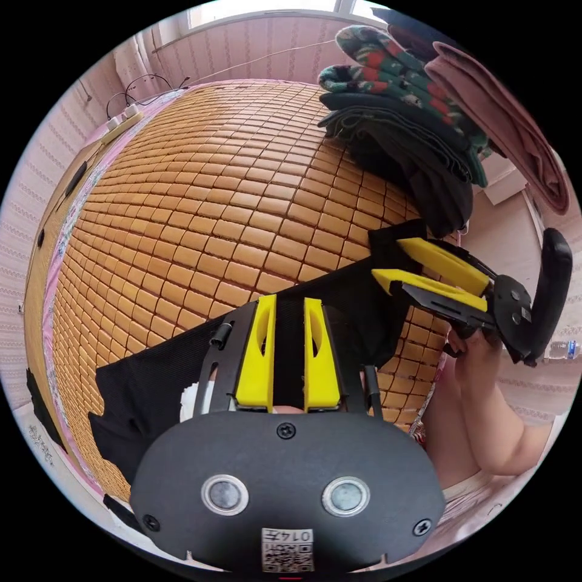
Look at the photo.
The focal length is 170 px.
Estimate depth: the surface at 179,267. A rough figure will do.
~0.19 metres

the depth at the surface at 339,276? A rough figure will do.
~0.17 metres

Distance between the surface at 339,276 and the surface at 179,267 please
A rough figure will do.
~0.20 metres

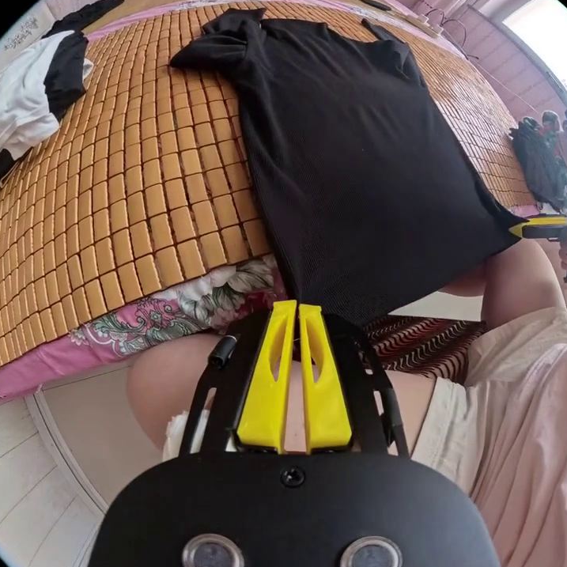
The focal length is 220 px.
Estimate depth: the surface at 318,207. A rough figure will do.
~0.26 metres

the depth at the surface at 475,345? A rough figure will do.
~0.27 metres

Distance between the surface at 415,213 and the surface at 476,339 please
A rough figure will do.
~0.24 metres

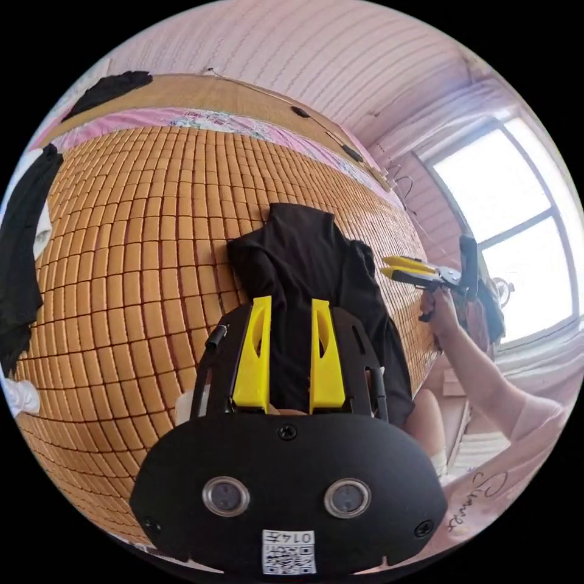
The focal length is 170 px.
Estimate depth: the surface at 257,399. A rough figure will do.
~0.06 metres

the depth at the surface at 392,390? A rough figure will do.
~0.35 metres

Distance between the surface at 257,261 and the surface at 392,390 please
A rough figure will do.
~0.43 metres

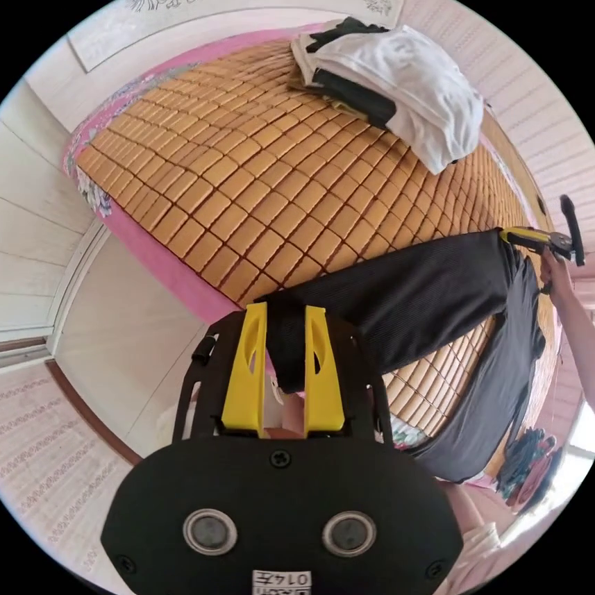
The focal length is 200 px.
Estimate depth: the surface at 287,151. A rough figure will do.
~0.25 metres

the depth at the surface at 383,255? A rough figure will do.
~0.25 metres

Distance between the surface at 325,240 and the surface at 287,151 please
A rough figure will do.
~0.16 metres

